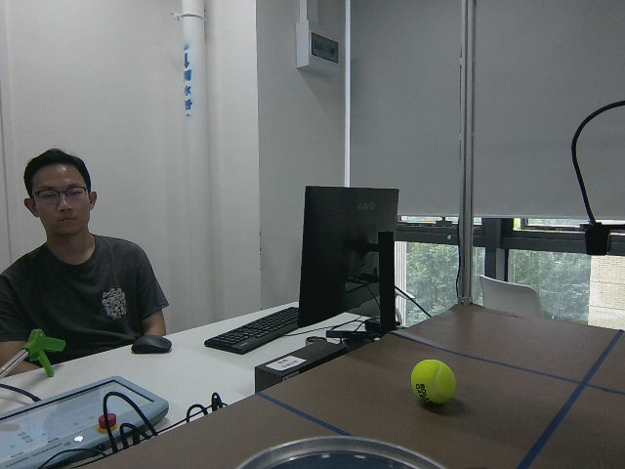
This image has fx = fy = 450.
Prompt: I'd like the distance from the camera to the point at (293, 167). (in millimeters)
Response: Looks like 2525 millimeters.

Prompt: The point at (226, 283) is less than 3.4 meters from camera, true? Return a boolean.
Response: true

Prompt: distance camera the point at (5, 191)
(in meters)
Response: Somewhere near 2.003 meters.

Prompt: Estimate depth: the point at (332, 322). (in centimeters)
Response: 144.0 centimeters.

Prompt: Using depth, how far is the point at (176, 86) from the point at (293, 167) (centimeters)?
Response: Straight line: 80.6 centimeters.

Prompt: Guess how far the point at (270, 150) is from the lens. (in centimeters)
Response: Approximately 239.9 centimeters.

